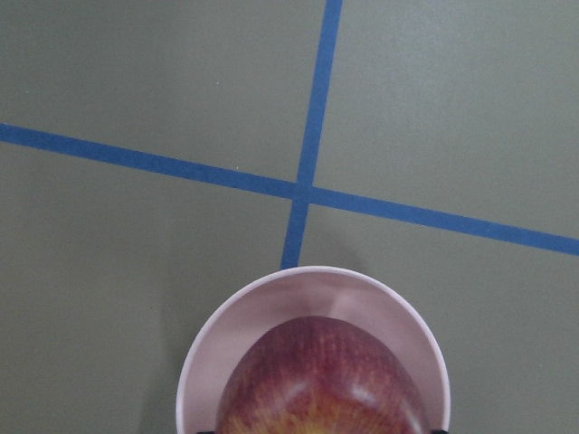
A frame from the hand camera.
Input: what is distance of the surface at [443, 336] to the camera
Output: 24.9 cm
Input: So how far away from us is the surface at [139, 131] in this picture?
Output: 23.9 cm
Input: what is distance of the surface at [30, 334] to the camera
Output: 22.7 cm
